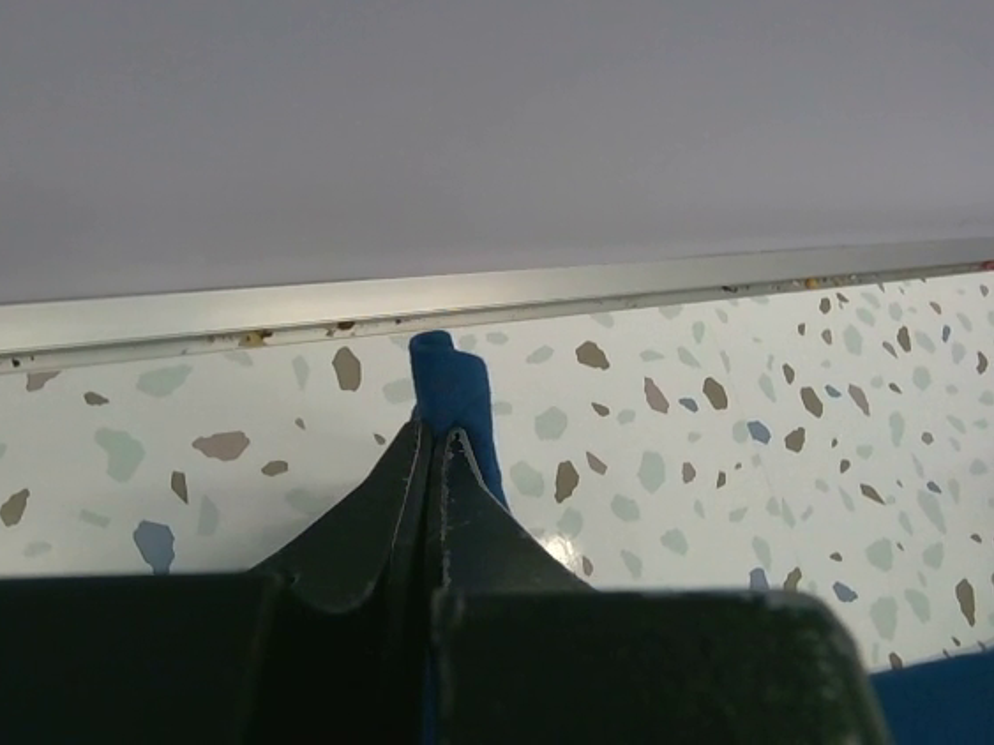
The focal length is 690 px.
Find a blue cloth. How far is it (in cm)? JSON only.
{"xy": [451, 378], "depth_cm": 14.5}
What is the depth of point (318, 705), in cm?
4.9
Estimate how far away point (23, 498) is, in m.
0.24
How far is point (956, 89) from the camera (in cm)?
30.3
